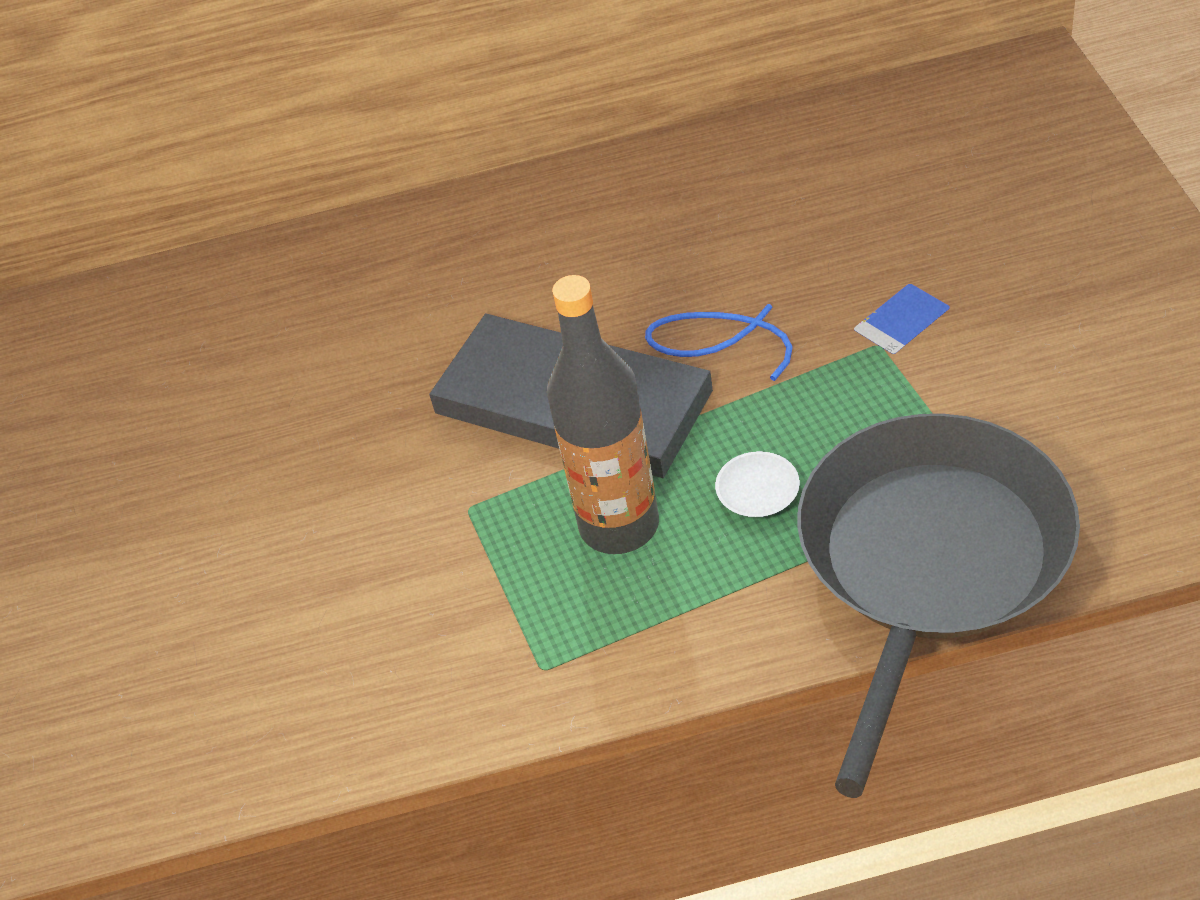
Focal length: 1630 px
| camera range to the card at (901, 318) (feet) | 5.4 |
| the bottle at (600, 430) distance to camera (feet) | 4.5 |
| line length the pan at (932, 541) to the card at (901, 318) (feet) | 0.9 |
